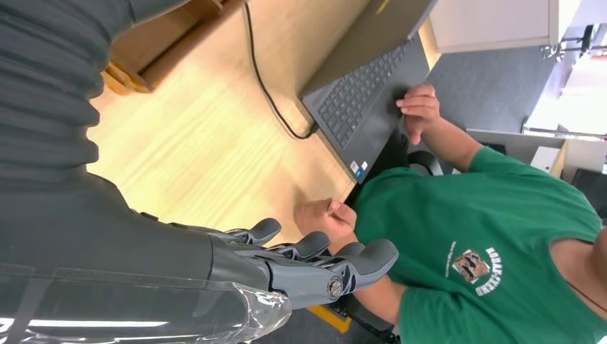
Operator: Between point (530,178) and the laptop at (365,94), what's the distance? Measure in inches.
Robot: 18.8 inches
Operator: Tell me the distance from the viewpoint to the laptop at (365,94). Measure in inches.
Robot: 24.7 inches
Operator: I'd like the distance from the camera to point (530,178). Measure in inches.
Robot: 29.4 inches
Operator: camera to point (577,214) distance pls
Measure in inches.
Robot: 26.3 inches
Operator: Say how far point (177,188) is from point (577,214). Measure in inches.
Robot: 32.1 inches
